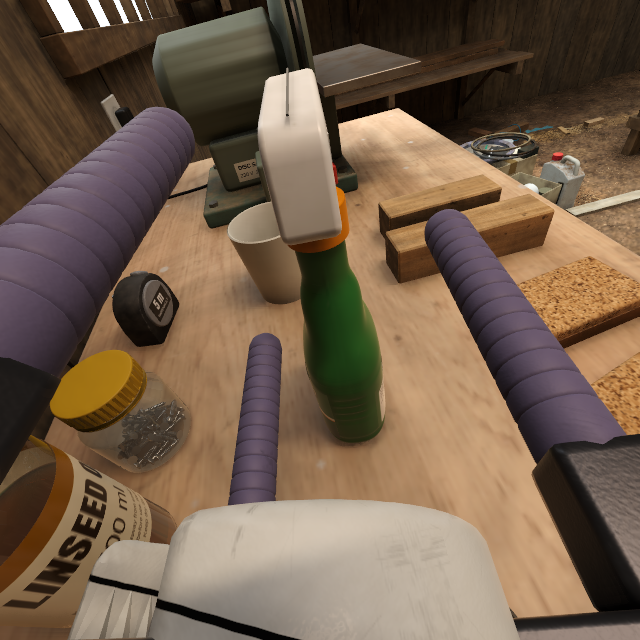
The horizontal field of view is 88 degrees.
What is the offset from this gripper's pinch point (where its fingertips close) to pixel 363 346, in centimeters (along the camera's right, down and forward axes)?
(3.4, 4.6, 5.5)

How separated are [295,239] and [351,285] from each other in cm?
6.4

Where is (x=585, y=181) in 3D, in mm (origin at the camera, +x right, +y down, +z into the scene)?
(1634, -853, 2025)

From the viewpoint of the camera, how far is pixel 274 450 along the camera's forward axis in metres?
0.129

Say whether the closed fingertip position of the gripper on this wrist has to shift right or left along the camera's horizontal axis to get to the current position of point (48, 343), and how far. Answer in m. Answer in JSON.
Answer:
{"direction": "left", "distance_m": 0.025}

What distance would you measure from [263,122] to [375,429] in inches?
8.14

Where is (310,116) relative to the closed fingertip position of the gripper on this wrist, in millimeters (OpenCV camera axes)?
(6, -38, -27)

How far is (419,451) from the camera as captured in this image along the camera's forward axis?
243mm

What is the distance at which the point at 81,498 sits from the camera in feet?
0.517

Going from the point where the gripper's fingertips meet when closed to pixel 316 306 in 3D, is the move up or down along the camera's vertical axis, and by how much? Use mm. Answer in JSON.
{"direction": "down", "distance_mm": 23}

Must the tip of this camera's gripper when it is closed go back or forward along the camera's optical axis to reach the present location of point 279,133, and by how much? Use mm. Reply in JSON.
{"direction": "back", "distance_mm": 27}

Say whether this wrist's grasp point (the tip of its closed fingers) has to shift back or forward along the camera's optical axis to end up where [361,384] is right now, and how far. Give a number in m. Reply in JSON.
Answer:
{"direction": "forward", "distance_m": 0.061}

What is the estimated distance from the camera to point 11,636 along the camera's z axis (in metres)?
0.210

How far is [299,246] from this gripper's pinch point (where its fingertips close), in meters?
0.020

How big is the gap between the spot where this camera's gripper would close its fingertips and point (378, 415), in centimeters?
14.6

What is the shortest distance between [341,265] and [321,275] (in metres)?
0.012

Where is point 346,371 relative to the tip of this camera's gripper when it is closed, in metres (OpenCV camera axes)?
(0.024, 0.060, 0.055)

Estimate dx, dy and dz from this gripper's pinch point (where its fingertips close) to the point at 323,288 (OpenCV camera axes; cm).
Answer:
(1.1, 1.3, 3.9)

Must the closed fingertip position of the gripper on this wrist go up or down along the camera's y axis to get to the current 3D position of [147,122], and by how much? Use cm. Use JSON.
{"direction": "up", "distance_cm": 2.0}

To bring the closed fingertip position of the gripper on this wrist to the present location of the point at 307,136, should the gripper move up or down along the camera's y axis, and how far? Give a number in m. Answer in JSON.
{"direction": "up", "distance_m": 0.031}
